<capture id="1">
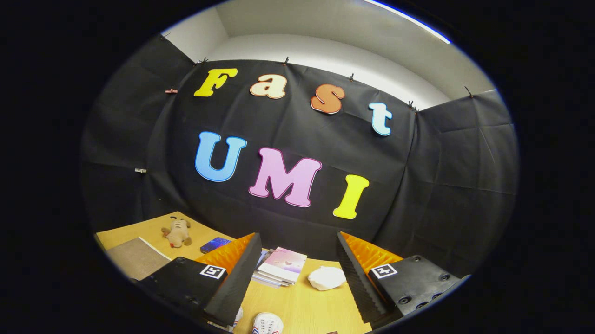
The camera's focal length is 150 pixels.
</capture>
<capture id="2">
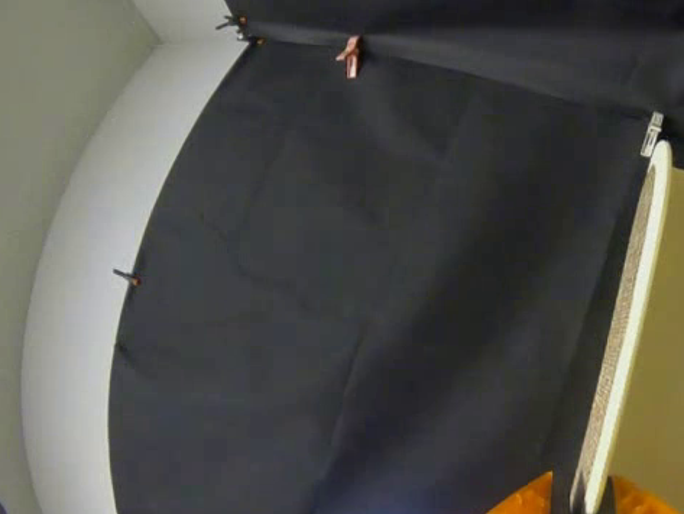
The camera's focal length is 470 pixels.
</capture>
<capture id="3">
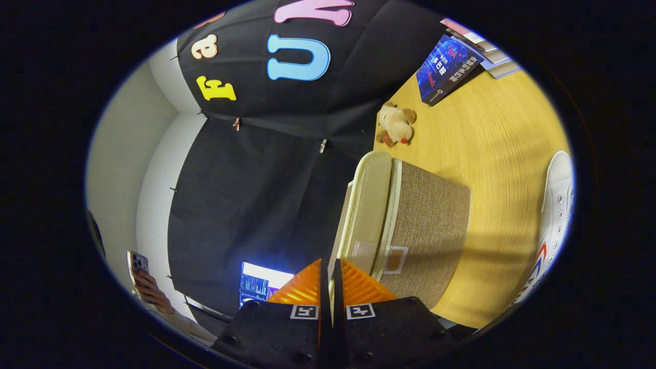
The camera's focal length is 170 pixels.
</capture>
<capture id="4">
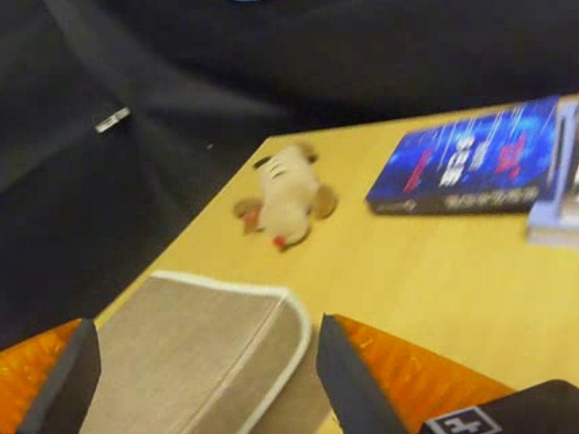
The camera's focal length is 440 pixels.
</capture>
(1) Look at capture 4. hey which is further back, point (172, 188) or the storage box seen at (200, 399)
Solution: point (172, 188)
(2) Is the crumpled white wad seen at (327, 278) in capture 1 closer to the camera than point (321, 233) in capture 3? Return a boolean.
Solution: True
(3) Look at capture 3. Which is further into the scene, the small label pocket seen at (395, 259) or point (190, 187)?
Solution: point (190, 187)
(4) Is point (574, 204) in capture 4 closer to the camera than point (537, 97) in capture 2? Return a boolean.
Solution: True
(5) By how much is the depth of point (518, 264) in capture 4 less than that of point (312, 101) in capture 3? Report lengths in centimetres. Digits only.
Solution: 38.8
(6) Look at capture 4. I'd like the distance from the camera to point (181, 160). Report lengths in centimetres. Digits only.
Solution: 124.5
